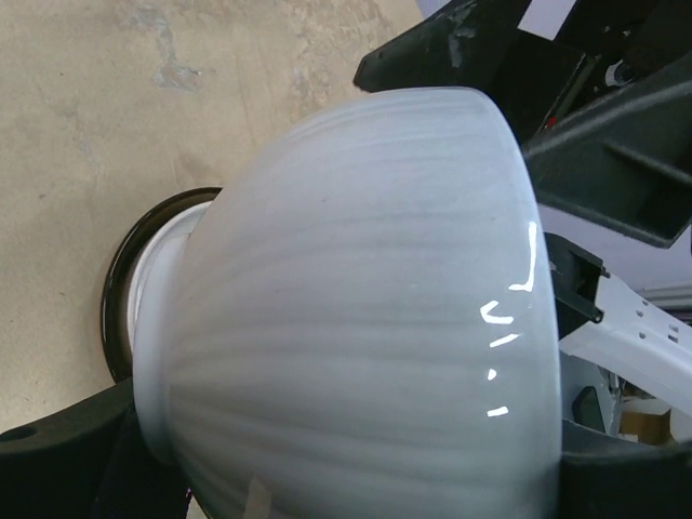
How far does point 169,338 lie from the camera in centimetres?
7.6

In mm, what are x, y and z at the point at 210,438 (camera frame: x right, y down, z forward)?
(-22, 28, 73)

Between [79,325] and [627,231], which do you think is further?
[79,325]

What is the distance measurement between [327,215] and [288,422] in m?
0.03

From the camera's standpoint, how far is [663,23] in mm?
177

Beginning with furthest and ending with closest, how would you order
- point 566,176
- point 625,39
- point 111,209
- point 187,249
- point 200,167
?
point 200,167
point 111,209
point 625,39
point 566,176
point 187,249

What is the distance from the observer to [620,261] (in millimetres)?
661

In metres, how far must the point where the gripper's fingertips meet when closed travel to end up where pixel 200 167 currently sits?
0.20

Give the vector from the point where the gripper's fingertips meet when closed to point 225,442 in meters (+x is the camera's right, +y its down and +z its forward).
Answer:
(-0.009, 0.002, -0.077)

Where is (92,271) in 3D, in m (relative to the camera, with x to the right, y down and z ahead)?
(-0.138, 0.007, 0.249)

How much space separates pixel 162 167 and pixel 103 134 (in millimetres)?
37

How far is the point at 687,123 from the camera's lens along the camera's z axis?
0.15m

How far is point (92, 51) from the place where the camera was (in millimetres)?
265

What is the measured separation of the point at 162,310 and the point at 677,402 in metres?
0.41

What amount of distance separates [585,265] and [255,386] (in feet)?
1.23

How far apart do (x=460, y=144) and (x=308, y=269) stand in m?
0.03

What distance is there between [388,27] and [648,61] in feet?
1.19

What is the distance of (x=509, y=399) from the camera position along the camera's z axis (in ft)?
0.18

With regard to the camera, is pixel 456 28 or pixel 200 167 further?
pixel 200 167

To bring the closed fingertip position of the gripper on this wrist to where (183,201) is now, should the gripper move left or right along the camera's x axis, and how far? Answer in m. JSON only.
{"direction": "left", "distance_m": 0.067}

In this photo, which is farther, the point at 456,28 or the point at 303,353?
the point at 456,28

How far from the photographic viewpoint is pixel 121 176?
0.27 m

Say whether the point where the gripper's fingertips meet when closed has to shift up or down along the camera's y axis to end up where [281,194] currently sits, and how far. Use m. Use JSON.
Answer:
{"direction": "up", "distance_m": 0.037}

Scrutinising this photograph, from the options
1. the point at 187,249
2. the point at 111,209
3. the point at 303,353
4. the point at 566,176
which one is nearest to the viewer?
the point at 303,353

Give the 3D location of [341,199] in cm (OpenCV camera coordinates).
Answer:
(-0.1, -0.9, 6.7)

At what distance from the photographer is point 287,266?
0.216 feet

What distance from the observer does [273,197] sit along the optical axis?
73mm
